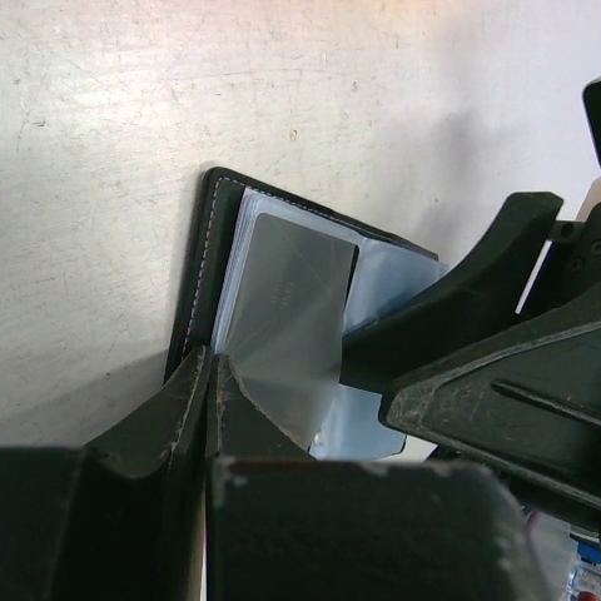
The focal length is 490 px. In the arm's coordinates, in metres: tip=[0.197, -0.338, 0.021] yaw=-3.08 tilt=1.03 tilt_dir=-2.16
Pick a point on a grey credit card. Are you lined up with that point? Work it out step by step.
Grey credit card: at (284, 332)
Going straight down, the gripper lands at: (195, 358)
Gap right in the image ≈ 0.033 m
Gap up in the image ≈ 0.006 m
Image right, in the arm's axes = (cos(yaw), sin(yaw)) = (cos(-3.08), sin(-3.08)) = (-0.998, -0.062)
Image up, in the arm's axes = (-sin(yaw), cos(yaw)) = (0.062, -0.998)
Move = gap right × image right + gap up × image up = 0.033 × (-0.998, -0.062) + 0.006 × (0.062, -0.998) = (-0.033, -0.008) m
Goal = tip + move = (0.197, -0.338) + (-0.033, -0.008) = (0.164, -0.346) m
Length of the move = √((-0.033)² + (-0.008)²) = 0.034 m
Lined up (within 0.02 m)? 0.034 ≥ 0.02, so no
